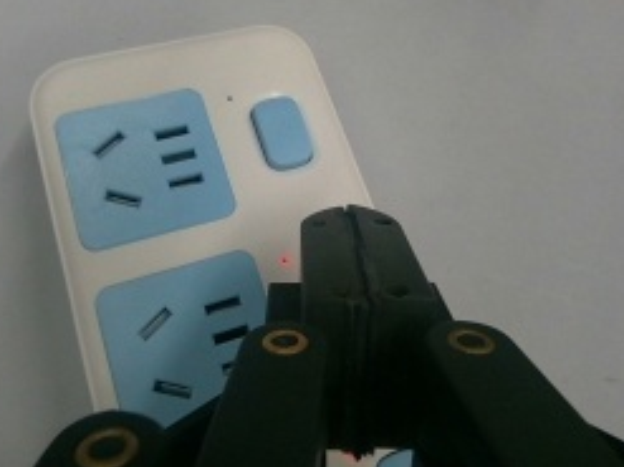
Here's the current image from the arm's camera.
If I want a cropped picture showing the strip without the end button at <281, 132>, should I cut from the left or right side?
(A) left
(B) right
Answer: (B)
If the end button at <281, 132> is nudged a bit to the right in the camera view, does the horizontal gap between it and the strip shrink?
(A) no
(B) yes
Answer: (A)
